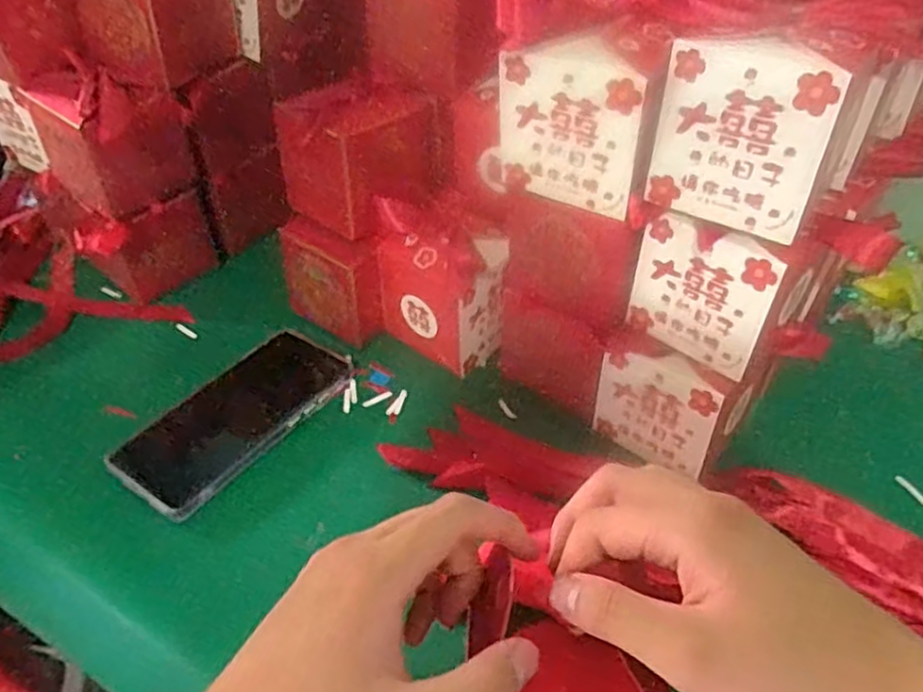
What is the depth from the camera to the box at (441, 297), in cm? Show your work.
Edge pixels: (463, 213), (461, 375)
Real size across the view ≈ 12.0 cm
Size in pixels = √((463 − 461)² + (375 − 213)²) = 162 px
Focal length ≈ 710 px
Depth = focal length × real size / size in pixels = 710 × 12.0 / 162 = 52.6 cm
